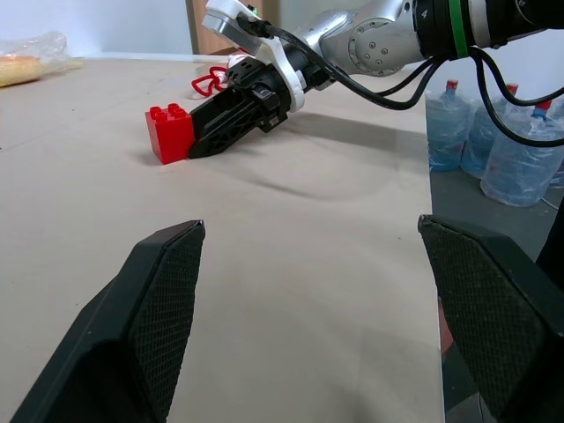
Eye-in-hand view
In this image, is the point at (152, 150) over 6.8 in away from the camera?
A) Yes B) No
A
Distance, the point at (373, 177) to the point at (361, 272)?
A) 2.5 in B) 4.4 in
B
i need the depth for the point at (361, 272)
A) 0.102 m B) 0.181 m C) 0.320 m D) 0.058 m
B
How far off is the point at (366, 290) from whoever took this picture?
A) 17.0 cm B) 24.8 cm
A
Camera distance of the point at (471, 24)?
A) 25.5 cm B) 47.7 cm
A
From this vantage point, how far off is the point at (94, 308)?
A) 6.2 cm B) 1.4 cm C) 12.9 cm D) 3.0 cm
A
